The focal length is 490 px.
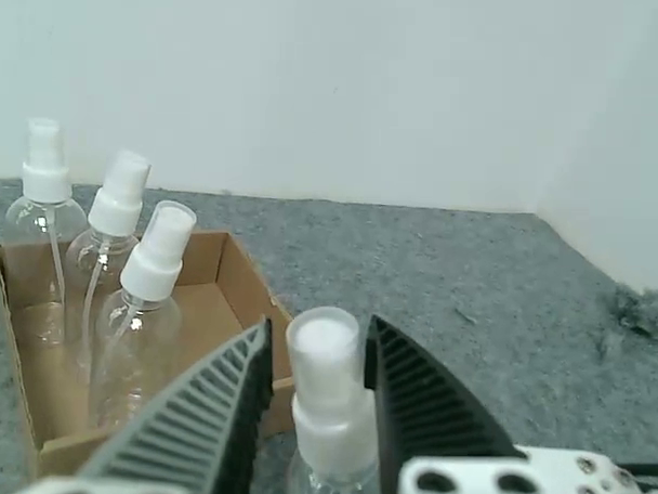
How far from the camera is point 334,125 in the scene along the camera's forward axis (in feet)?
2.035

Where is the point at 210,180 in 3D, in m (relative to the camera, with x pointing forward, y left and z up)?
(0.601, 0.146, 0.082)

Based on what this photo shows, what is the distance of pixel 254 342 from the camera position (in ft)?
0.381

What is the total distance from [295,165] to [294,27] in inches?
6.57

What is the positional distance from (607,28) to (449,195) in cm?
30.3

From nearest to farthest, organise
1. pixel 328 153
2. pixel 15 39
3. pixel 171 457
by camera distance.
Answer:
pixel 171 457 < pixel 15 39 < pixel 328 153

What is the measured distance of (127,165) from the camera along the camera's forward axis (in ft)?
0.904

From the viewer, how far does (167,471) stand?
0.077 m

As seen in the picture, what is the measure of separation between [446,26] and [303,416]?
1.857 ft

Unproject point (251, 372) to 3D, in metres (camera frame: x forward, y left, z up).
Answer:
(0.105, 0.017, -0.027)

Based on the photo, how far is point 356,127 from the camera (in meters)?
0.633

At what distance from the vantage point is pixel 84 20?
453mm

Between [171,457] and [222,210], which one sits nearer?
[171,457]

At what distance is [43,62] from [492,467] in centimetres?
52.8

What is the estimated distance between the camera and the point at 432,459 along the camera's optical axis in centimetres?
7.9

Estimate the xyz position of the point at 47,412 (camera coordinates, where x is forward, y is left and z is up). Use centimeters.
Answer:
(31.4, 18.3, -10.7)

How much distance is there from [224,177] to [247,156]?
3.8cm

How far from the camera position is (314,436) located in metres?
0.137

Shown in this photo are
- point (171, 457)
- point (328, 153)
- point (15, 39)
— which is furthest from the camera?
point (328, 153)

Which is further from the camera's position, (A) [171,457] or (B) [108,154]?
(B) [108,154]

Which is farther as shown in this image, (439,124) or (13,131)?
(439,124)

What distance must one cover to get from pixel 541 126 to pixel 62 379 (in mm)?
711

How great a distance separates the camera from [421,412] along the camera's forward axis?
0.090 metres
